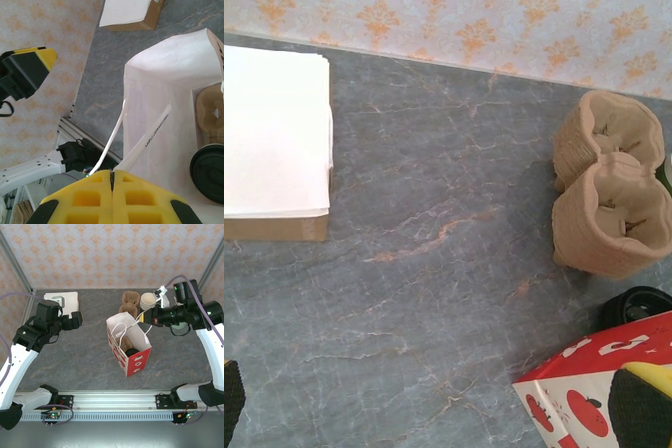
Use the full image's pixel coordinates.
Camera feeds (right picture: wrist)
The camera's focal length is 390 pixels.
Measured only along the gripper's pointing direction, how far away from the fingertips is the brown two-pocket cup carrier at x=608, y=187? 33.9 cm
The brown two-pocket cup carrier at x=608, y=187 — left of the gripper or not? nope
